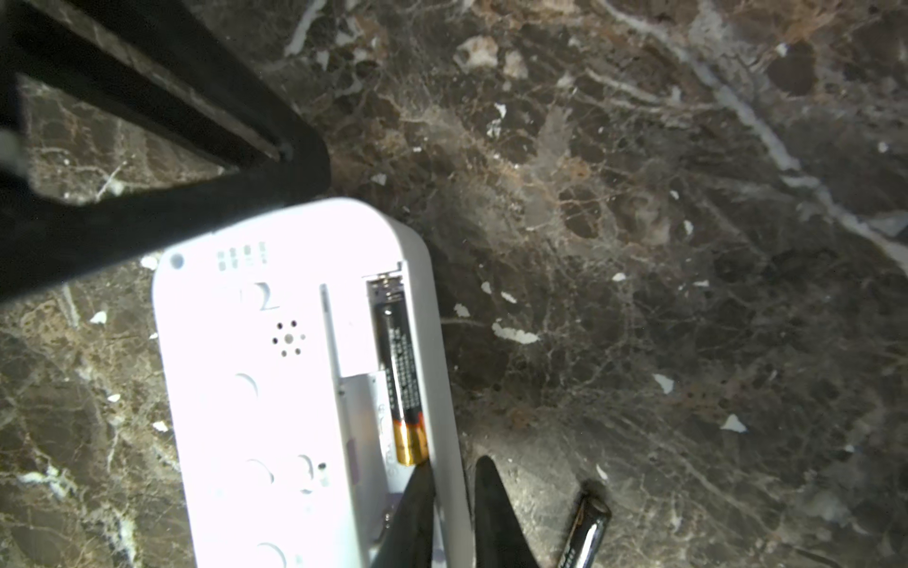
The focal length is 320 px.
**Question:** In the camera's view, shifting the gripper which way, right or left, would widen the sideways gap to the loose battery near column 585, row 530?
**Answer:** Left.

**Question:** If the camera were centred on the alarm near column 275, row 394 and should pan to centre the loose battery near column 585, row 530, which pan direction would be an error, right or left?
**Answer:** Left.

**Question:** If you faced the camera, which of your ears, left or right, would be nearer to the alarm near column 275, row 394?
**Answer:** Right.

